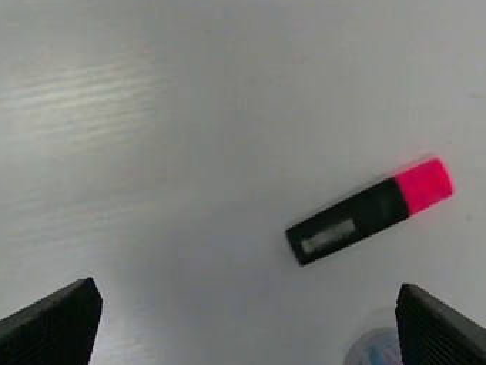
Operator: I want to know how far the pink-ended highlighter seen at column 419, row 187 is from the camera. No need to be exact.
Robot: I'd say 0.34 m.
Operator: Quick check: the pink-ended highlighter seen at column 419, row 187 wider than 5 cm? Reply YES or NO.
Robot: NO
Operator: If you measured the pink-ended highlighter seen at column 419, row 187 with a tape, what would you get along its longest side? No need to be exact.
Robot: Best guess, 0.11 m.
